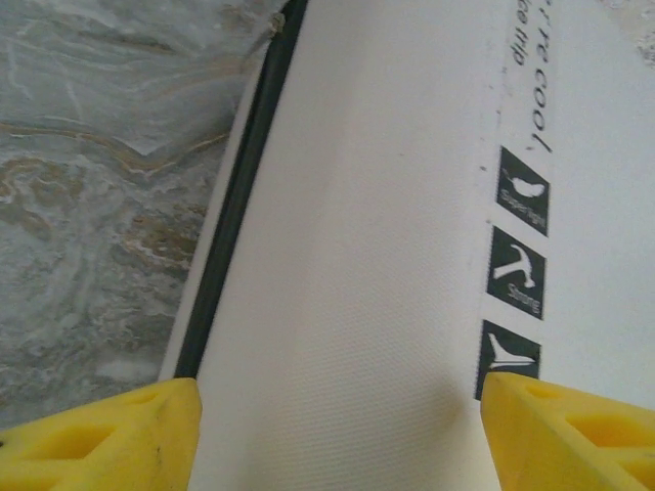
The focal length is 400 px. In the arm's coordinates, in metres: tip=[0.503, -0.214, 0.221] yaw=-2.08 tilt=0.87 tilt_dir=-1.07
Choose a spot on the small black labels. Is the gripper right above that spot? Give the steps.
Small black labels: pixel (517, 251)
Where the gripper would land: (338, 397)
Offset right in the picture ≈ 0.055 m
Offset up in the picture ≈ 0.039 m
Picture right, in the arm's axes = (cos(yaw), sin(yaw)) = (cos(-2.08), sin(-2.08)) = (-0.487, -0.873)
Picture up, in the arm's axes = (-sin(yaw), cos(yaw)) = (0.873, -0.487)
Move = offset right × picture right + offset up × picture up = 0.055 × (-0.487, -0.873) + 0.039 × (0.873, -0.487) = (0.007, -0.067) m
New position = tip + move = (0.503, -0.214) + (0.007, -0.067) = (0.510, -0.281) m
Length of the move = √(0.007² + (-0.067)²) = 0.067 m
Lined up (within 0.02 m)? 0.067 ≥ 0.02, so no
